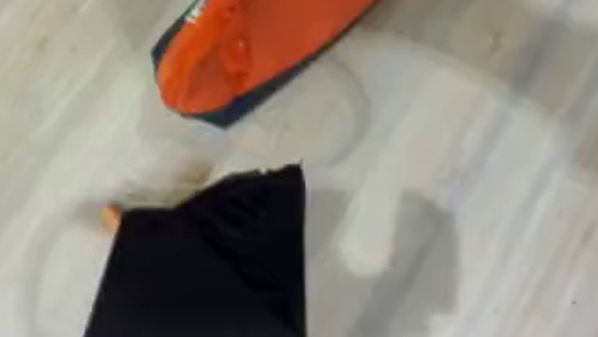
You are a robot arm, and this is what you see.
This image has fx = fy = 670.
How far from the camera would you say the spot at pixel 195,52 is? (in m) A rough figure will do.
0.39 meters
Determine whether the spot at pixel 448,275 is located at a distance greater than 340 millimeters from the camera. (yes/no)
yes
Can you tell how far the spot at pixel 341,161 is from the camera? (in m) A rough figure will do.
0.47 meters
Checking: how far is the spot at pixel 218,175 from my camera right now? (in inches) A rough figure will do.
18 inches
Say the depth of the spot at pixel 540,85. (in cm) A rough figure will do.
50 centimeters
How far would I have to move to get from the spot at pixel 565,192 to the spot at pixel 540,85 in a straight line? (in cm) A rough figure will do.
8 centimeters
